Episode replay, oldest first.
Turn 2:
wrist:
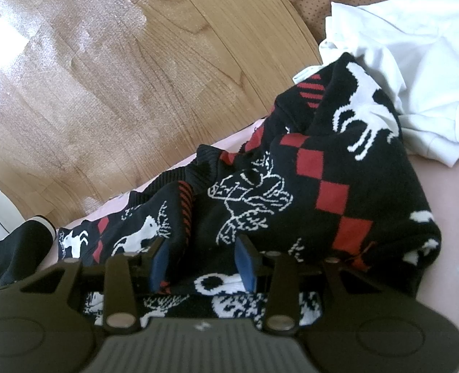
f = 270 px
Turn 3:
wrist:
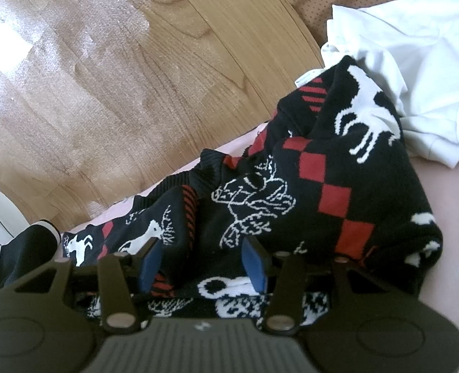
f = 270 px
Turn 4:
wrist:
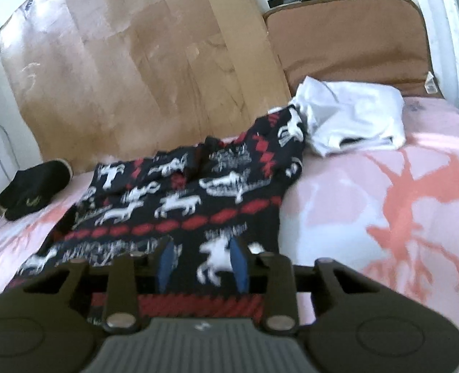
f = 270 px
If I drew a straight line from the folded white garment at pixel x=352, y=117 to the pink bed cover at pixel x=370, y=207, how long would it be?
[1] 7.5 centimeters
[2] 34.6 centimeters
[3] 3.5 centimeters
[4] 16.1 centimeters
[4] 16.1 centimeters
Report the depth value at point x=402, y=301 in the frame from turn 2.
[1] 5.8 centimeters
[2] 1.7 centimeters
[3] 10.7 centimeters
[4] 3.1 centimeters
[1] 5.8 centimeters
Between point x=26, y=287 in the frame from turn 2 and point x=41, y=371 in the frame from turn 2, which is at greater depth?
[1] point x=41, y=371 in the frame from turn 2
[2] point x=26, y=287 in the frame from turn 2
[2] point x=26, y=287 in the frame from turn 2
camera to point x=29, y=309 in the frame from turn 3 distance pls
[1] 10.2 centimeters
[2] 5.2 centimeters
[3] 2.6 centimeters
[2] 5.2 centimeters
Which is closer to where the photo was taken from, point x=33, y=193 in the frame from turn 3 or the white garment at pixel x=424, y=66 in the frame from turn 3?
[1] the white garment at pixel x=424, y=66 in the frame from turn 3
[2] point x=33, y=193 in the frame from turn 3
[1] the white garment at pixel x=424, y=66 in the frame from turn 3
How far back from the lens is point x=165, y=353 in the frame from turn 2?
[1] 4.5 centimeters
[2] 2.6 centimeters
[1] 4.5 centimeters
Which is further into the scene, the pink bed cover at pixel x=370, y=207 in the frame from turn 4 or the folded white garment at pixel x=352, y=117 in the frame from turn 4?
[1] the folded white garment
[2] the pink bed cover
[1] the folded white garment
